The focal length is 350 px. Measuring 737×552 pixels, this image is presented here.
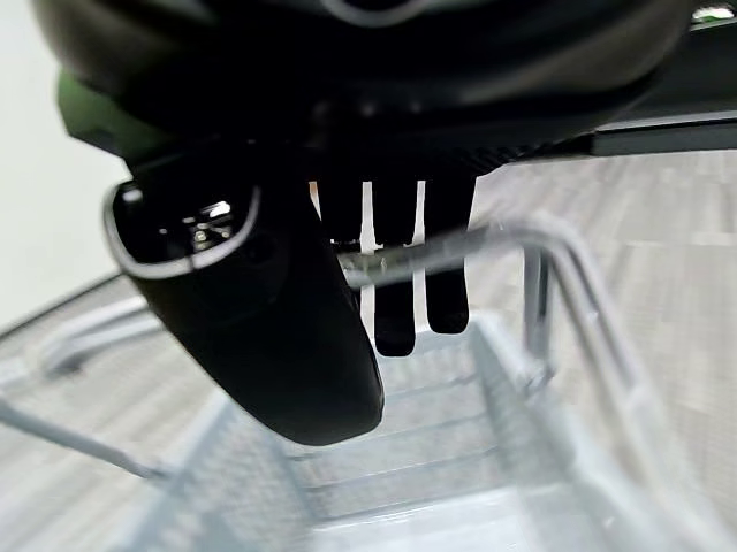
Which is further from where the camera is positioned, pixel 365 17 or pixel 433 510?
pixel 433 510

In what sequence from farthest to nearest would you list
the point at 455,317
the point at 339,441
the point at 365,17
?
1. the point at 455,317
2. the point at 339,441
3. the point at 365,17

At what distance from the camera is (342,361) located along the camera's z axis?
7.6cm

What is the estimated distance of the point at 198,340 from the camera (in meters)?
0.063

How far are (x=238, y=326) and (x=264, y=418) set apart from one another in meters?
0.029

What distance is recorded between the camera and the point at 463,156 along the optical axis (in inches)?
2.54

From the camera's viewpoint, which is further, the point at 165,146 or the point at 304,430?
the point at 304,430

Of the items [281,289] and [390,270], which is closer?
[281,289]

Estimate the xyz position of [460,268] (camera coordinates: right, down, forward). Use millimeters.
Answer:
(33, -7, 124)

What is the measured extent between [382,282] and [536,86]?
0.068m

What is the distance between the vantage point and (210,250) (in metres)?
0.056

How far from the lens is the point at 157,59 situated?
0.144 feet

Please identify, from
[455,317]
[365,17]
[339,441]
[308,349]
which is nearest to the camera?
[365,17]

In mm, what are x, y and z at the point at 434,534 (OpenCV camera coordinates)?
(69, 256, 359)

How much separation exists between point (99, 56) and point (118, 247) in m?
0.027

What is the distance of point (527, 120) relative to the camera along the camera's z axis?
5.6cm

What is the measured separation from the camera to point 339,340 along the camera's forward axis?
73 mm

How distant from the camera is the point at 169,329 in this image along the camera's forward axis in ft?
0.206

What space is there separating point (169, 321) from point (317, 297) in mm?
26

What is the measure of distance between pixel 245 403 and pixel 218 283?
0.105ft

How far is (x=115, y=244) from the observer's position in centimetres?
5.7

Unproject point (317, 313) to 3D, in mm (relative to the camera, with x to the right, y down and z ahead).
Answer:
(-10, 5, 67)
